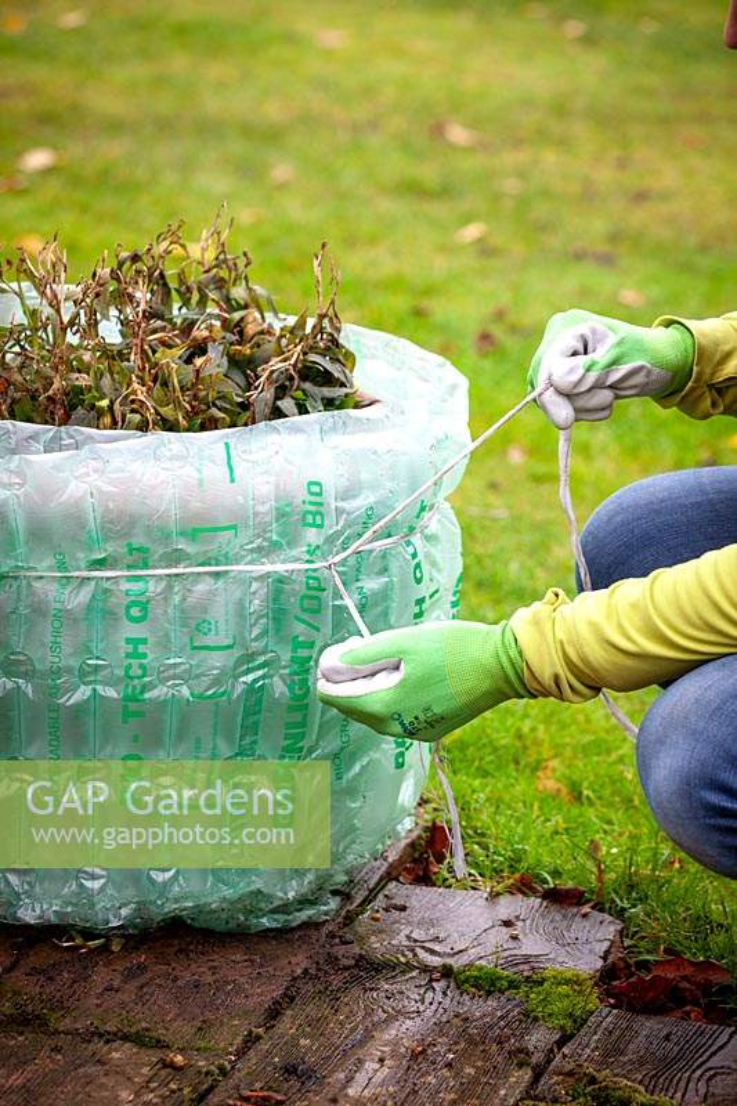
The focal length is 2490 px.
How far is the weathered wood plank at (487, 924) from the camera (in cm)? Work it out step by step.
Edges: (355, 920), (613, 944)
True size ≈ 34.7 cm
Apparent size = √((613 − 355)² + (944 − 920)²) = 259 px
Depth = focal length × true size / apparent size = 2490 × 34.7 / 259 = 333.6 cm
